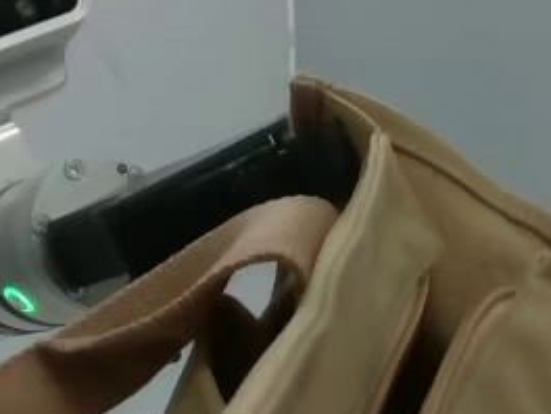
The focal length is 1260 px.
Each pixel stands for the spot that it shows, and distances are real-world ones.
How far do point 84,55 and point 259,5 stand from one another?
16.9 centimetres

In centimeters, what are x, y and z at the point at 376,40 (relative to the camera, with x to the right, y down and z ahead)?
(8.3, -13.6, 104.5)

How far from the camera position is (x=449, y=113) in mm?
967

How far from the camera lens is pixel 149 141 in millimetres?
1053

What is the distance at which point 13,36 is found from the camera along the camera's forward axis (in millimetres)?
442

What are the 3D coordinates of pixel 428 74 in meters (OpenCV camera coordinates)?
(0.120, -0.104, 0.990)

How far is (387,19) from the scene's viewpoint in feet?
3.393

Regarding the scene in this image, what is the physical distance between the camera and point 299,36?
1131 millimetres

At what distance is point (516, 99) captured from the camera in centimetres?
91.0

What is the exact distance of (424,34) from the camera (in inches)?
39.25

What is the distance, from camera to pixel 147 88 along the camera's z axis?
1053 mm

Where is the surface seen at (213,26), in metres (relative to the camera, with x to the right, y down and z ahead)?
(-0.051, -0.151, 1.086)

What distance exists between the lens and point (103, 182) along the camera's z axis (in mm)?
410
